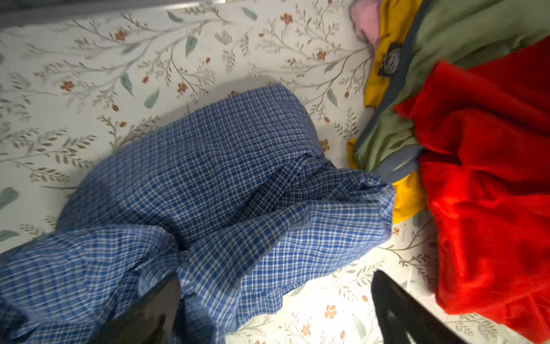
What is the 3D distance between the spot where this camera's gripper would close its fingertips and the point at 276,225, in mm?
49

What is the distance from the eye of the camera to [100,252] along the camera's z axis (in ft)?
0.526

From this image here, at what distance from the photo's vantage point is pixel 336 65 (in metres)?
0.293

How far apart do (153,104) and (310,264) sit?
0.870 ft

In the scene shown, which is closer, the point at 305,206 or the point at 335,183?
the point at 305,206

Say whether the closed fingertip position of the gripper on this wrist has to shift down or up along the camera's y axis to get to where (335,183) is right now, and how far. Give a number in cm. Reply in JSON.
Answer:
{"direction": "up", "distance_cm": 4.1}

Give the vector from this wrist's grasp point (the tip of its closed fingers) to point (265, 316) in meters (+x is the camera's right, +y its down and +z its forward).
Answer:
(-0.011, 0.113, 0.139)

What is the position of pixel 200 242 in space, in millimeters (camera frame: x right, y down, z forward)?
(-55, 49, 143)

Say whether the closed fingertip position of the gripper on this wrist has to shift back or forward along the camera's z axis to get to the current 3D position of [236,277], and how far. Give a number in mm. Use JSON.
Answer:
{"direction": "forward", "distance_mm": 35}

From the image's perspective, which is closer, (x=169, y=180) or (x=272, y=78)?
(x=169, y=180)

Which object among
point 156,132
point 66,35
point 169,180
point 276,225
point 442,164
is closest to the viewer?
point 276,225

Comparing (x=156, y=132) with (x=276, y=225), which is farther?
(x=156, y=132)

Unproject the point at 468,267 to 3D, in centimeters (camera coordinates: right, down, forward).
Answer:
(20.8, 9.6, 20.7)

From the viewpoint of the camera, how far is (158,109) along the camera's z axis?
25.7 cm

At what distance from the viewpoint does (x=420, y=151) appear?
0.252 meters

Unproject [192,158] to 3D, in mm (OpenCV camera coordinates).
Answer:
(-75, -12, 175)

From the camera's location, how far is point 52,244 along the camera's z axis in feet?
0.490

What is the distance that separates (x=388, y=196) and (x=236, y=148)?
0.143m

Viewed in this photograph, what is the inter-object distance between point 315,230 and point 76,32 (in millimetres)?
387

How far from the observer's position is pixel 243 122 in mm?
197

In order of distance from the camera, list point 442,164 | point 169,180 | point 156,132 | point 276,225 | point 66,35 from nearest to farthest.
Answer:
point 276,225
point 169,180
point 156,132
point 442,164
point 66,35

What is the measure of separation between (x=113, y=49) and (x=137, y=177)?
20.6 centimetres

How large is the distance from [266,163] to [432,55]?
23.7 centimetres

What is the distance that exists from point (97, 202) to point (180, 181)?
8.2 cm

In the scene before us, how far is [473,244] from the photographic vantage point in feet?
0.680

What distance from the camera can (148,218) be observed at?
0.563 ft

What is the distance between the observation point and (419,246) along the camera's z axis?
0.264m
